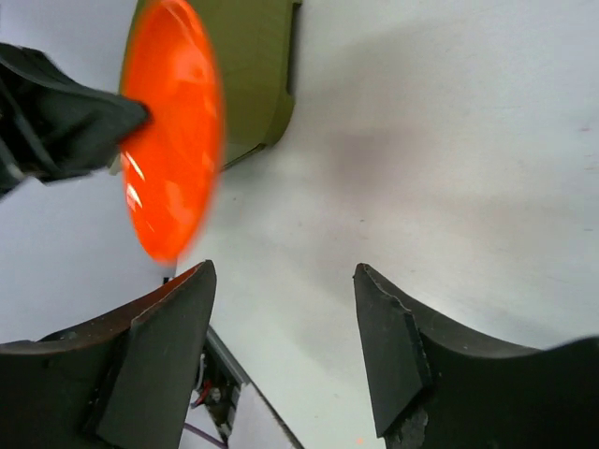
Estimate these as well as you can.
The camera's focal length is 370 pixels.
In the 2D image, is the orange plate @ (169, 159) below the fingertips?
no
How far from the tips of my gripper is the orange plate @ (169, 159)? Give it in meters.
approximately 0.13 m
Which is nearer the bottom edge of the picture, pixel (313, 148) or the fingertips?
the fingertips
